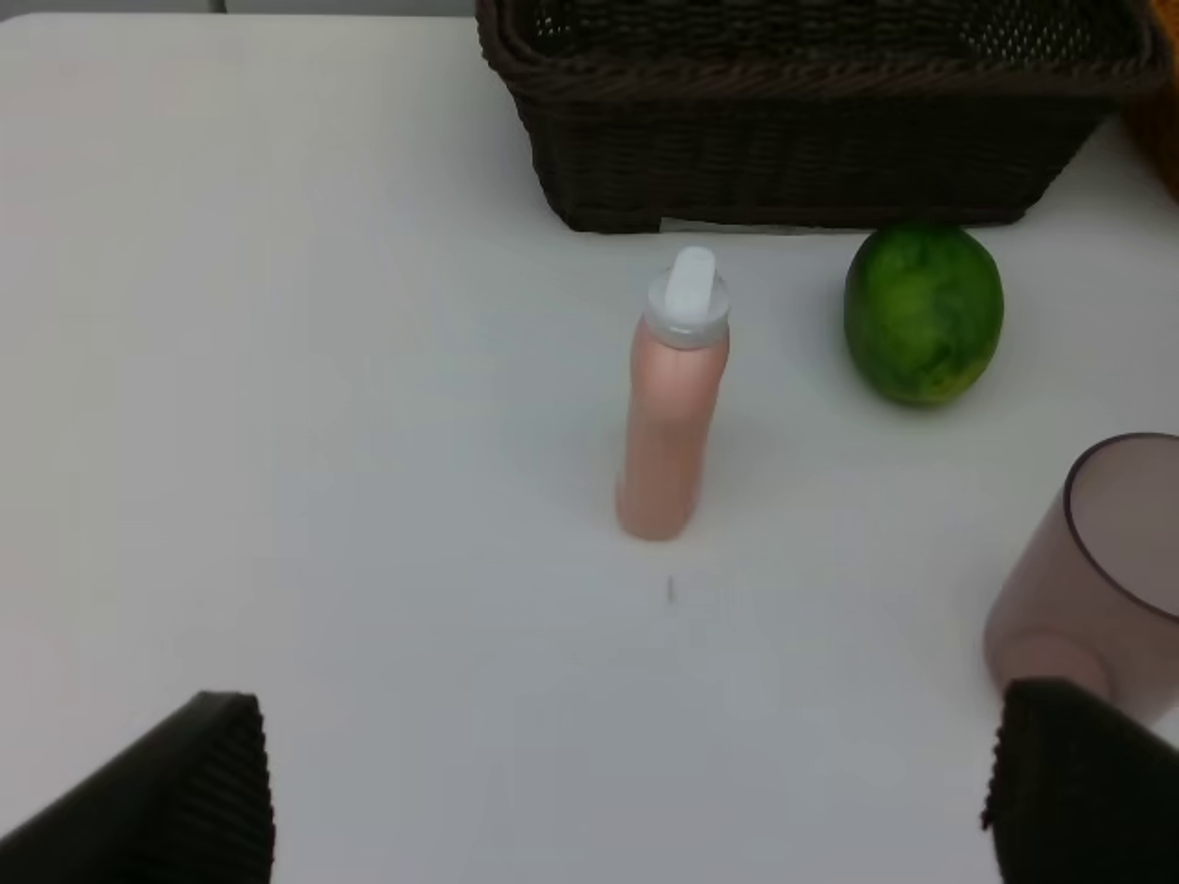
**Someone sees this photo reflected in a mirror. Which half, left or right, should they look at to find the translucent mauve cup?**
left

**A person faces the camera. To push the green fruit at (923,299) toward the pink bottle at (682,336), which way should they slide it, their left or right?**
right

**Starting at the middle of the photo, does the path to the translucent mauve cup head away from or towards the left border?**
away from

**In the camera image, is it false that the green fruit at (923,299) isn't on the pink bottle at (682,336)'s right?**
yes

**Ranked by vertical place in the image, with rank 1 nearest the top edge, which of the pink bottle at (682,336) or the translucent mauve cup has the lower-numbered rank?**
the pink bottle

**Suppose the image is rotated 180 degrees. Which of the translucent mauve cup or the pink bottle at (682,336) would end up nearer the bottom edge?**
the pink bottle

